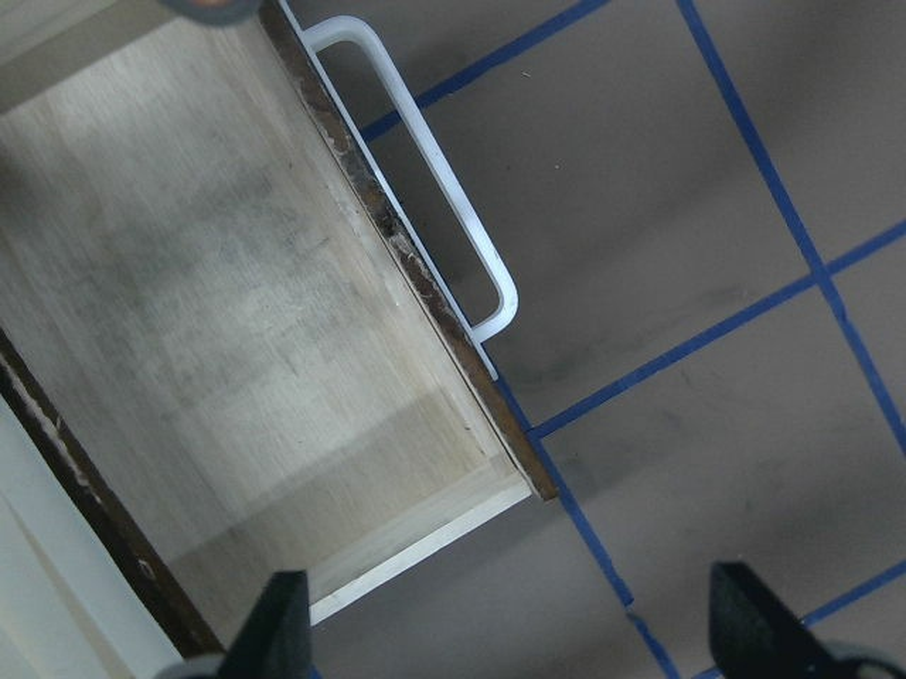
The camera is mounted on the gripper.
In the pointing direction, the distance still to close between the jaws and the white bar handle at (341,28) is 6 in.
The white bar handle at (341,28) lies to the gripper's left.
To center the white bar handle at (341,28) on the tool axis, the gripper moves 3 in to the left and 7 in up.
